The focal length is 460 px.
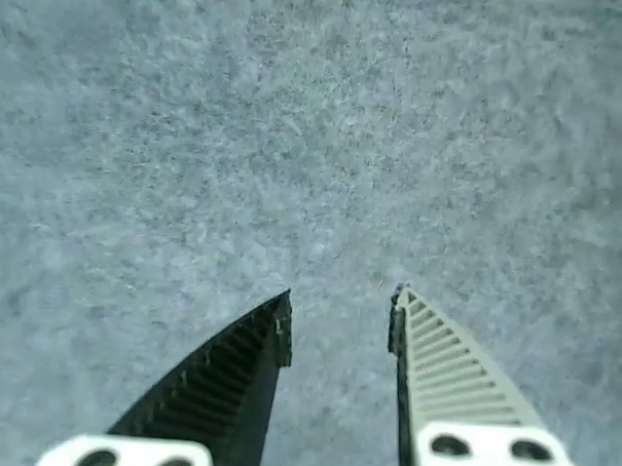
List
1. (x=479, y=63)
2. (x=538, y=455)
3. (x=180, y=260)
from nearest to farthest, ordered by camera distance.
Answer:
(x=538, y=455) → (x=479, y=63) → (x=180, y=260)

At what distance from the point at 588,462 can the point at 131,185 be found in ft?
0.686

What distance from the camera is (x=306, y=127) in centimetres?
16.2

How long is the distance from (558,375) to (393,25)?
14.2cm

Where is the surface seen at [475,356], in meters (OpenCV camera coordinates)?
(0.035, 0.026, 0.098)

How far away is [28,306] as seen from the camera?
0.183 metres

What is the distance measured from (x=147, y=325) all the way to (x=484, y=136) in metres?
0.143

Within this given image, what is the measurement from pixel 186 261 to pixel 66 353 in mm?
64

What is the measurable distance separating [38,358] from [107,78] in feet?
0.374

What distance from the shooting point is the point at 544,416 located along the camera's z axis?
181mm

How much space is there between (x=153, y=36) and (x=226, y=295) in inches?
3.72

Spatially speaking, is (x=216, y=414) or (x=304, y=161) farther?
(x=304, y=161)

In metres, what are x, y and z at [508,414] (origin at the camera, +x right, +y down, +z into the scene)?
(0.035, 0.032, 0.082)

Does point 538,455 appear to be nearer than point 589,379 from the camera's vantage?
Yes

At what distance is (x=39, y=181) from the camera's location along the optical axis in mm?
173

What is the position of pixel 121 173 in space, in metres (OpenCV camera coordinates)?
(-0.069, -0.022, 0.171)

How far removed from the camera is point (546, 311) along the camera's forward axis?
0.172 metres

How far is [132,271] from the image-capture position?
17.8 centimetres

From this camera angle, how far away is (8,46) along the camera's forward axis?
163mm

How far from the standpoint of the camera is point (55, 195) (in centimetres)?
17.4

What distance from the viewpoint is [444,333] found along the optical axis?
10.8 cm

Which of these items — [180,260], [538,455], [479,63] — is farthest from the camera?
[180,260]

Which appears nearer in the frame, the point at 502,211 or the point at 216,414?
the point at 216,414
